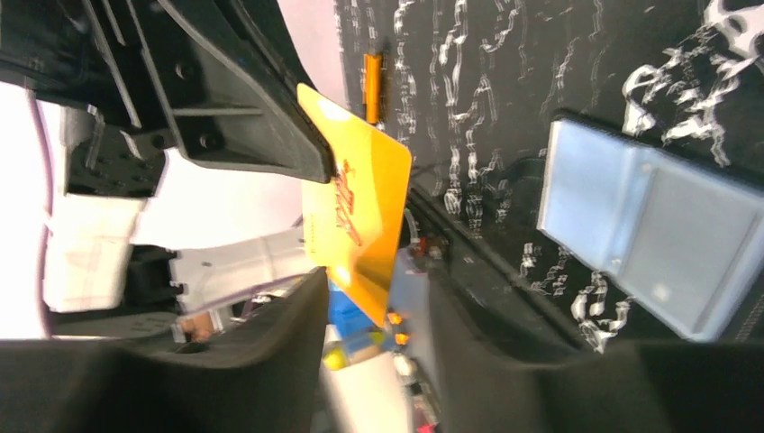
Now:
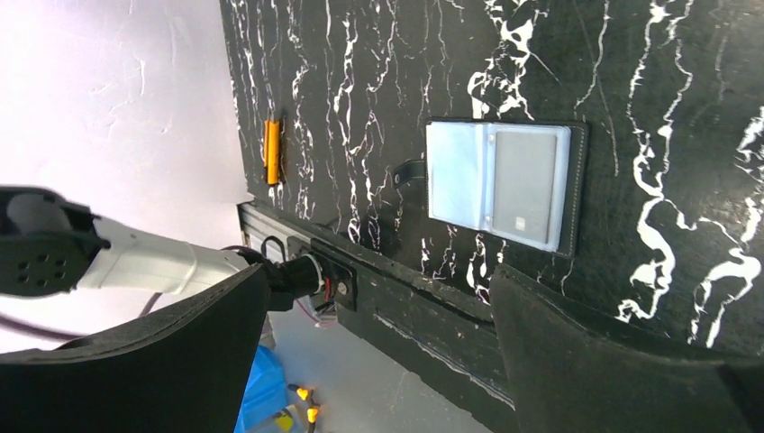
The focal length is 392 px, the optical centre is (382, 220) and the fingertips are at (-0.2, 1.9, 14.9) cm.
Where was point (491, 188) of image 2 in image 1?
[629, 232]
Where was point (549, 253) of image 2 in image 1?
[695, 343]
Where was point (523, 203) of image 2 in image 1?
[674, 273]
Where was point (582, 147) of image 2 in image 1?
out of view
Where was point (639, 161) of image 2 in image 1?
out of view
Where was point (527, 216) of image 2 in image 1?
[675, 289]
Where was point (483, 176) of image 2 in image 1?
[621, 212]
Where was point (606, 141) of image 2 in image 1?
out of view
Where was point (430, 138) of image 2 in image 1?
[555, 140]
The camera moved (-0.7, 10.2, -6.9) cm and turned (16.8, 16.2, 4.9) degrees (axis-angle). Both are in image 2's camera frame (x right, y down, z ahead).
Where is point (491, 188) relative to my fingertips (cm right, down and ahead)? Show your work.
In image 1: (629, 232)
Lens distortion: small
With the camera's turn undone = (629, 232) rotated by (-16.8, -16.2, -4.9) degrees = (506, 328)
Shift in y = 328 − 188 = 140 px
Pixels from centre = 328 − 220 = 108 px
Depth = (focal length × move down − pixels from centre × move ahead) ÷ shift = (392 × 10.2 − 108 × (-6.9)) ÷ 140 = (3998.4 − (-745.2)) ÷ 140 = 4743.6 ÷ 140 = 33.9 cm
Right of the camera = (x − centre x) × depth ÷ focal length = (491 − 382) × 33.9 ÷ 392 = 9.4 cm
Down from the camera = (y − centre y) × depth ÷ focal length = (188 − 220) × 33.9 ÷ 392 = -2.8 cm
From the fingertips = (right, down, depth) − fingertips = (9.4, -2.8, 33.9) − (-0.2, 1.9, 14.9) = (9.6, -4.7, 19.0) cm
Would closing now pinch that exact spot? no
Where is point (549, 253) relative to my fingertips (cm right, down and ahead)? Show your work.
In image 1: (695, 343)
Lens distortion: small
With the camera's turn undone = (695, 343) rotated by (-16.8, -16.2, -4.9) degrees = (582, 428)
Shift in y = 428 − 253 = 175 px
Pixels from centre = 428 − 220 = 208 px
Depth = (focal length × move down − pixels from centre × move ahead) ÷ shift = (392 × 10.2 − 208 × (-6.9)) ÷ 175 = (3998.4 − (-1435.2)) ÷ 175 = 5433.6 ÷ 175 = 31.0 cm
Right of the camera = (x − centre x) × depth ÷ focal length = (549 − 382) × 31.0 ÷ 392 = 13.2 cm
Down from the camera = (y − centre y) × depth ÷ focal length = (253 − 220) × 31.0 ÷ 392 = 2.6 cm
From the fingertips = (right, down, depth) − fingertips = (13.2, 2.6, 31.0) − (-0.2, 1.9, 14.9) = (13.4, 0.7, 16.1) cm
Would closing now pinch that exact spot? no
